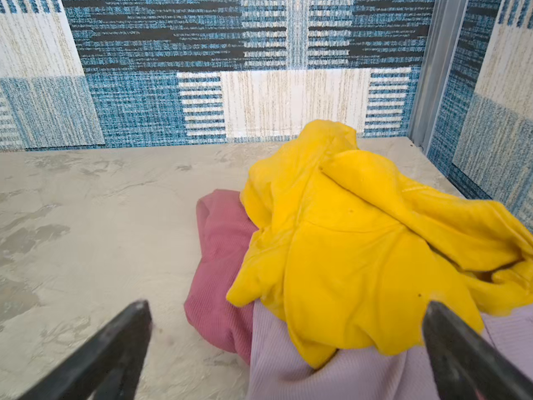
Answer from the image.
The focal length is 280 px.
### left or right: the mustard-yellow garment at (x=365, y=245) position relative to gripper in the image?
right

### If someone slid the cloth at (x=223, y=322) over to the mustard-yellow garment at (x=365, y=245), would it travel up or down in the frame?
up

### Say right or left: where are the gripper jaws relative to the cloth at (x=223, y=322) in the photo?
right

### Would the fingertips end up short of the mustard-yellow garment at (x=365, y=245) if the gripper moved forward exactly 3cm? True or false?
true

